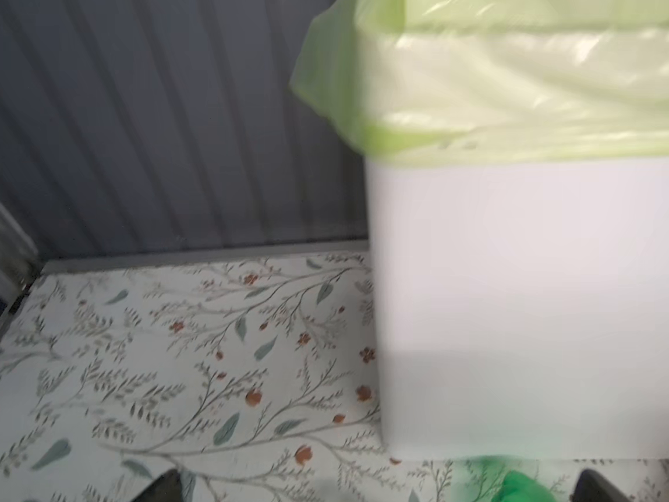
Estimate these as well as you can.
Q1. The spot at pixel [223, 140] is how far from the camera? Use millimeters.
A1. I'd say 454mm.

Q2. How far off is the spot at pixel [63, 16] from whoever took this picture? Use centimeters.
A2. About 37.9cm from the camera.

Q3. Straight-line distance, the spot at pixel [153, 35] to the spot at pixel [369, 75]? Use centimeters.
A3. I get 35.4cm.

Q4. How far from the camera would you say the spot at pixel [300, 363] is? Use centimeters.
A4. The spot at pixel [300, 363] sits about 40.1cm away.

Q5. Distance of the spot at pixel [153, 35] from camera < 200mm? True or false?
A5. false

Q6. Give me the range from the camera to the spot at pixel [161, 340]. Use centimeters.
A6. The spot at pixel [161, 340] sits about 43.7cm away.

